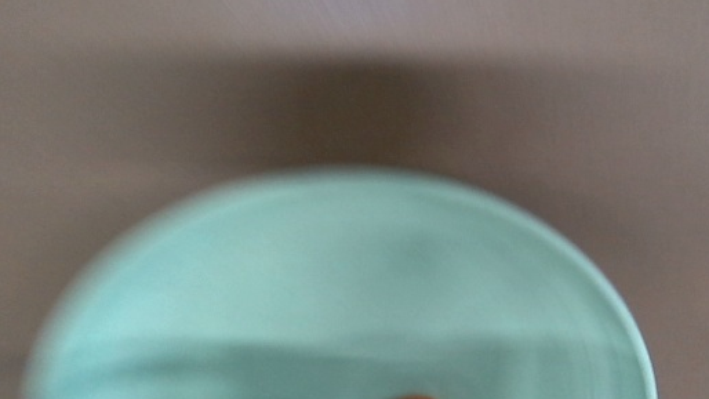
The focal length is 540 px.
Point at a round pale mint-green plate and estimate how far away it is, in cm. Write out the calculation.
Pixel: (315, 296)
Edge pixels: (29, 370), (651, 370)
Apparent span = 651 − 29 = 622 px
True span ≈ 21.3 cm
Depth = focal length × true span ÷ apparent span = 540 × 21.3 ÷ 622 = 18.5 cm
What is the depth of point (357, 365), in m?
0.19
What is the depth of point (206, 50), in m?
0.15
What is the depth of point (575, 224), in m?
0.18
